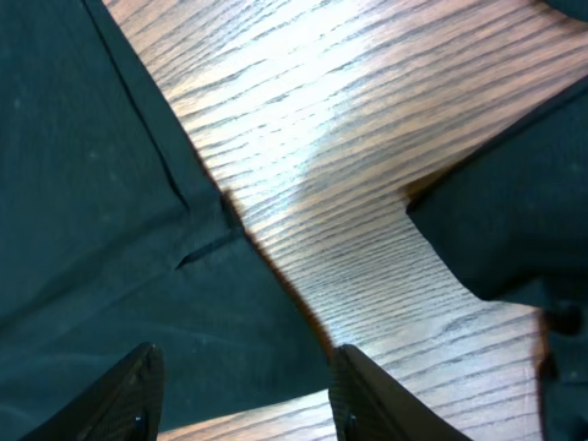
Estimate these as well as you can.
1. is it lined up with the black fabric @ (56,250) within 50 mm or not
no
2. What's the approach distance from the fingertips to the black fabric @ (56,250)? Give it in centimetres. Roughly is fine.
About 14 cm.
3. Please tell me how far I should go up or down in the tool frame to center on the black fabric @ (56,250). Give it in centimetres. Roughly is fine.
5 cm down.
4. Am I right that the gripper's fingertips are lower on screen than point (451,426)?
No.
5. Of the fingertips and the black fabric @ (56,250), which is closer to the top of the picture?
The black fabric @ (56,250).
